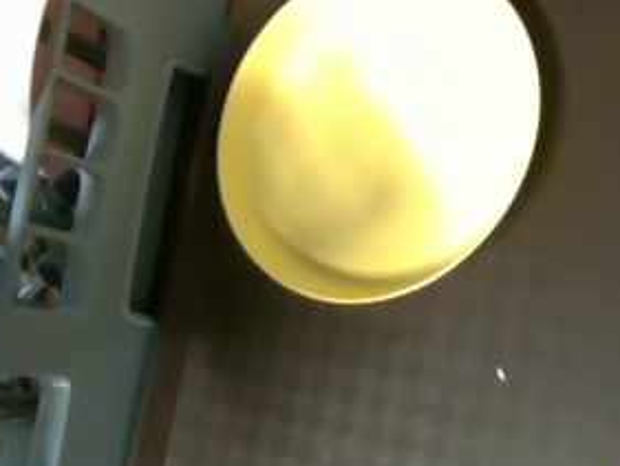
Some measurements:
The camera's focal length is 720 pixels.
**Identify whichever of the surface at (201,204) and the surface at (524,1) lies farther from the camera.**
surface at (201,204)

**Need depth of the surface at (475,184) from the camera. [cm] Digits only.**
35

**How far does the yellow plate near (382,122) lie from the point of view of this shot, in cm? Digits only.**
39

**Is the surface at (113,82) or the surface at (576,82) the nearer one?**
surface at (576,82)

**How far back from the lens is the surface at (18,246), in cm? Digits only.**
37

